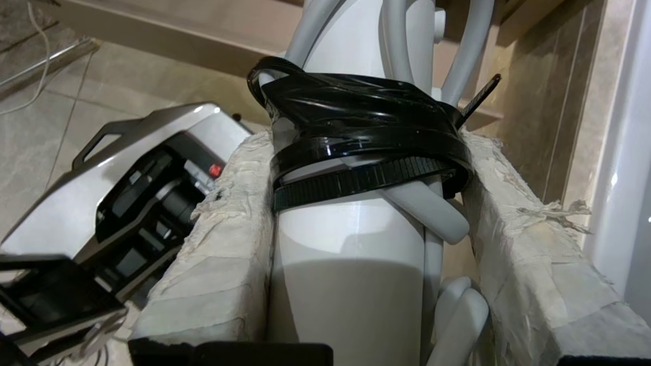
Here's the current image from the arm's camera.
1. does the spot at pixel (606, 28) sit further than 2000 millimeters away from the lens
no
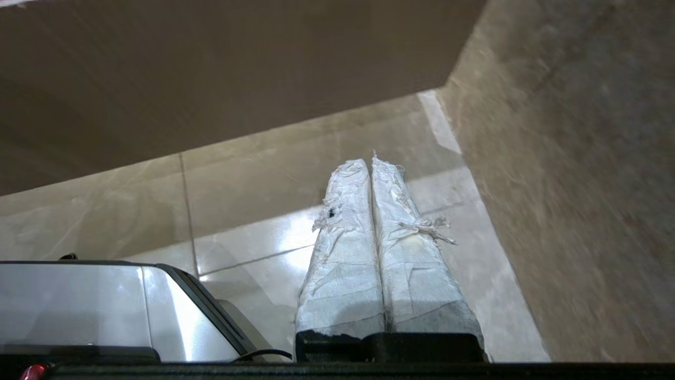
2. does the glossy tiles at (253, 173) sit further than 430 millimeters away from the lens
yes
